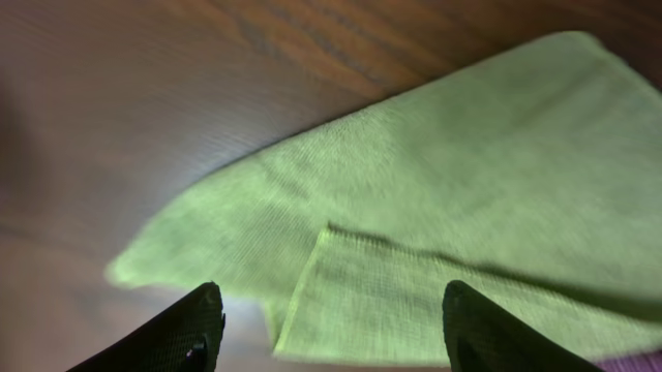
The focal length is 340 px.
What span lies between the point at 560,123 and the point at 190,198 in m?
0.22

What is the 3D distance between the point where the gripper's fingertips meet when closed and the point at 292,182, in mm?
120

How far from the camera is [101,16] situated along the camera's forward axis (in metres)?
0.20

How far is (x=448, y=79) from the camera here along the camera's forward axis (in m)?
0.18

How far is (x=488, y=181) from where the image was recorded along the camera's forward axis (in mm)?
194

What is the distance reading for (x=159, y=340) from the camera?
0.06 m

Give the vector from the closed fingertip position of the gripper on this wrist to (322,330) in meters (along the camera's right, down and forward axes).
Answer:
(-0.004, 0.066, 0.136)

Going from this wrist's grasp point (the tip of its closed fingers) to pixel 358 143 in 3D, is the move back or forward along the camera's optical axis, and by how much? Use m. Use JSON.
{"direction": "forward", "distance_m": 0.103}

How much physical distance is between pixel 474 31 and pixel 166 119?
0.19 meters

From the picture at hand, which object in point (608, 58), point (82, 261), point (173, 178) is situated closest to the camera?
point (608, 58)

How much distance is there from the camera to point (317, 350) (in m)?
0.23

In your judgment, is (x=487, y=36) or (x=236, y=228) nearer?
(x=487, y=36)

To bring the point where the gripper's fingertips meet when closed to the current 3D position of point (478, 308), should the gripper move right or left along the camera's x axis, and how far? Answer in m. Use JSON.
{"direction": "right", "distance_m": 0.034}

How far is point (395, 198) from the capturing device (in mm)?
203

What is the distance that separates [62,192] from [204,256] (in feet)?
0.37

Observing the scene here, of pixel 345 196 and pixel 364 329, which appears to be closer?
pixel 345 196

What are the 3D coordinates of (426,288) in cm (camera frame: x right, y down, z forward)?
(6.3, 6.7, 21.4)

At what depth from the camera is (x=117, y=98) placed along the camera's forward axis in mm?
213

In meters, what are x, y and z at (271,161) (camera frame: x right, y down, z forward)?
(-0.035, -0.014, 0.207)

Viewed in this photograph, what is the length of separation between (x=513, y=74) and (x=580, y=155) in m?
0.06

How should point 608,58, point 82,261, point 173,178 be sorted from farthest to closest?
point 82,261 > point 173,178 > point 608,58

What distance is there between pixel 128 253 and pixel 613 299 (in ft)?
1.04

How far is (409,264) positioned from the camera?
0.21m

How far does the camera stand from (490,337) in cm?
6.9

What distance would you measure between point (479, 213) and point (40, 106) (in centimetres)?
29.1

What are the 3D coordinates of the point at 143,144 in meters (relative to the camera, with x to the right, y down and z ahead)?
(-0.120, -0.026, 0.218)

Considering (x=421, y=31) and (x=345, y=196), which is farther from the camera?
(x=345, y=196)
